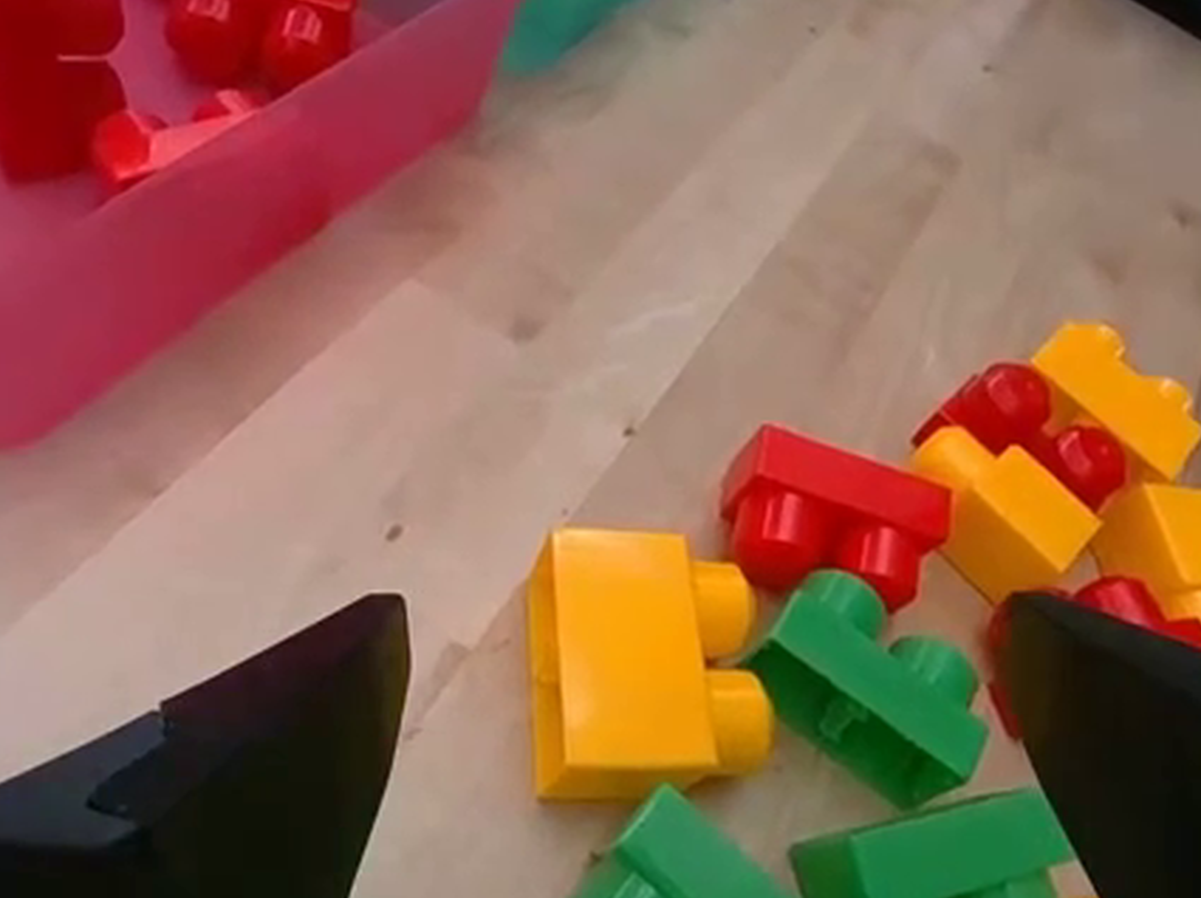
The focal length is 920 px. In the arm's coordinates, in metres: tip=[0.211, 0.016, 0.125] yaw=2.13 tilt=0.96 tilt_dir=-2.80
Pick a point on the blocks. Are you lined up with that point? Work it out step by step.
Blocks: pixel (942, 648)
Spot straight below the gripper: (481, 870)
Gap right in the image ≈ 0.123 m
Gap up in the image ≈ 0.061 m
Image right, in the arm's axes = (cos(yaw), sin(yaw)) = (cos(2.13), sin(2.13)) = (-0.531, 0.848)
Image up, in the arm's axes = (-sin(yaw), cos(yaw)) = (-0.848, -0.531)
Move = gap right × image right + gap up × image up = 0.123 × (-0.531, 0.848) + 0.061 × (-0.848, -0.531) = (-0.117, 0.072) m
Target = tip + move = (0.211, 0.016) + (-0.117, 0.072) = (0.094, 0.088) m
Distance to move = √((-0.117)² + 0.072²) = 0.137 m
Lined up (within 0.02 m)? 0.137 ≥ 0.02, so no
